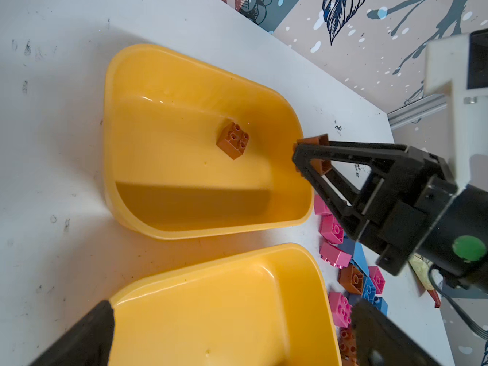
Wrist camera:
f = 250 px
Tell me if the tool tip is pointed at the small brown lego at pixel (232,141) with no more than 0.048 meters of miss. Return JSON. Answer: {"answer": true}
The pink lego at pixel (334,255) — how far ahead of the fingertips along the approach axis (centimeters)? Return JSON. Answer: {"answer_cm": 22.1}
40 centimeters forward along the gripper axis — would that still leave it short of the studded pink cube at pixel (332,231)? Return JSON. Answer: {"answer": false}
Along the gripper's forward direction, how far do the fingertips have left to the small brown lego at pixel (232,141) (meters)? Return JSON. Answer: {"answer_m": 0.228}
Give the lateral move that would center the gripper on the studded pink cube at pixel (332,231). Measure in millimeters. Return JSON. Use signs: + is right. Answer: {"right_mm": 160}
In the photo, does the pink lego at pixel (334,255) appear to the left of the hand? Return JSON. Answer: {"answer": false}
